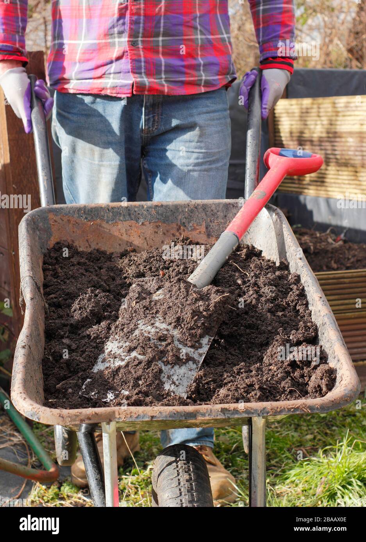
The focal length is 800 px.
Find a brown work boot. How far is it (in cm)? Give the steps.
Pixel: (120, 455)
Opposite edges: (71, 477), (138, 434)
Span in the image = sqrt((138 - 71)^2 + (477 - 434)^2) = 80 px
Actual span: about 19.9 cm
Distance from the camera = focal length * actual span / span in the image = 800 * 19.9 / 80 = 199.0 cm
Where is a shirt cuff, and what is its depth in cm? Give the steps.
Pixel: (278, 63)
Opposite edges: (260, 62), (293, 64)
Span in the image = sqrt((293 - 260)^2 + (64 - 62)^2) = 33 px
Actual span: about 7.6 cm
Distance from the camera = focal length * actual span / span in the image = 800 * 7.6 / 33 = 184.2 cm
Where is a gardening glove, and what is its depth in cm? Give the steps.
Pixel: (267, 87)
Opposite edges: (243, 100), (289, 73)
Span in the image = sqrt((289 - 243)^2 + (100 - 73)^2) = 53 px
Actual span: about 11.9 cm
Distance from the camera = focal length * actual span / span in the image = 800 * 11.9 / 53 = 179.6 cm
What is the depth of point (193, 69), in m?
1.757
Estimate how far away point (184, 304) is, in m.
1.409
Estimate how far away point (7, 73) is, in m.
1.739
